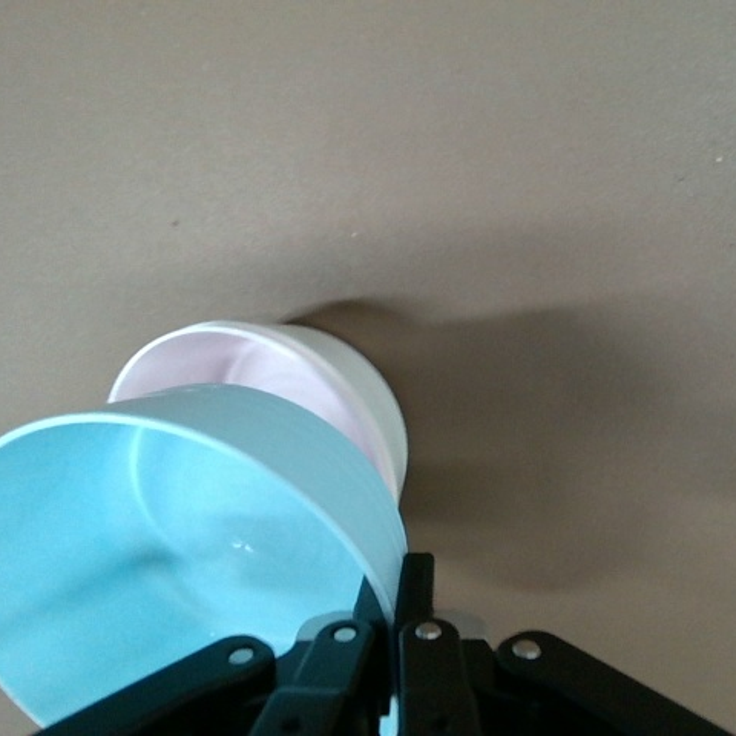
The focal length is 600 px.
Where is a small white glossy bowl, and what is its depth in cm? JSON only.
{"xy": [365, 400], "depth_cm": 20.9}
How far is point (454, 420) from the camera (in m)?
0.238
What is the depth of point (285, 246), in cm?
23.7
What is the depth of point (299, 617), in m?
0.179
